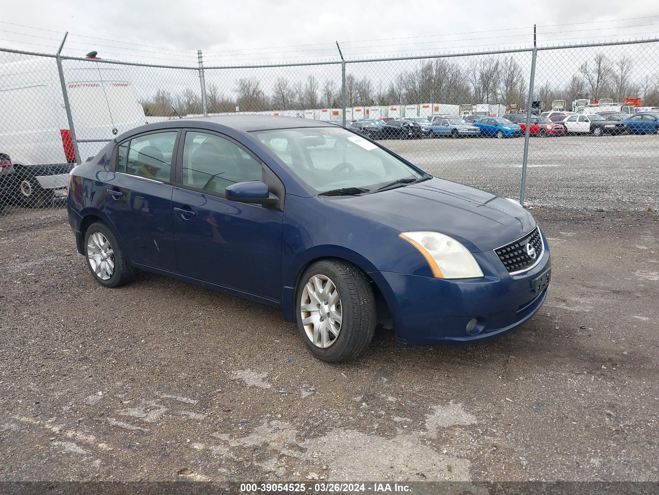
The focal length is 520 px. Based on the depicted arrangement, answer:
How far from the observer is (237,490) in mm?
2363

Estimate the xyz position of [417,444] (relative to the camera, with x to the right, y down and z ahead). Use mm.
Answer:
(446, 1003, 2652)

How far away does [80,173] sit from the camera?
5.07 meters

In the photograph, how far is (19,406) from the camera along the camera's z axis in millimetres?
3139

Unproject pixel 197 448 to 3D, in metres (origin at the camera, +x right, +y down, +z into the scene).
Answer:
(-0.68, 1.03, 2.68)

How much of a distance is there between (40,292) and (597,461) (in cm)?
499

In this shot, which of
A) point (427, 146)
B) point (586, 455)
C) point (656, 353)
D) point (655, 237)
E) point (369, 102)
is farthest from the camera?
point (427, 146)

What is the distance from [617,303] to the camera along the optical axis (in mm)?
4453

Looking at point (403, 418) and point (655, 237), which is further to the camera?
point (655, 237)

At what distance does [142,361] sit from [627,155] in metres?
19.9

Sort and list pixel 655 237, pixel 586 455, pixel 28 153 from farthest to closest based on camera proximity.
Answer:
pixel 28 153 > pixel 655 237 > pixel 586 455

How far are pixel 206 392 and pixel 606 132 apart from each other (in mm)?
27015

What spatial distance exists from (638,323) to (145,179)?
164 inches

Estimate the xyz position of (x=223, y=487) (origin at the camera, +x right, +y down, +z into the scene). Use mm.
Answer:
(-486, 1099, 2385)

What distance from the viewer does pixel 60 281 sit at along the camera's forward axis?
18.0 ft

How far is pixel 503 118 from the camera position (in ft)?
36.9

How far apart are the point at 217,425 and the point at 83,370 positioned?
128cm

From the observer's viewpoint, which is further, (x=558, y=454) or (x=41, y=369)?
(x=41, y=369)

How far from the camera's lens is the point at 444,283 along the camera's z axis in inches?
121

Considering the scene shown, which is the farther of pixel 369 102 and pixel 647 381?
pixel 369 102

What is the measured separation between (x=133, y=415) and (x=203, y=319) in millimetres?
1428

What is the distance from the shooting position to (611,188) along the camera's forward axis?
35.6 ft

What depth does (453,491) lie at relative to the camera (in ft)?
7.59
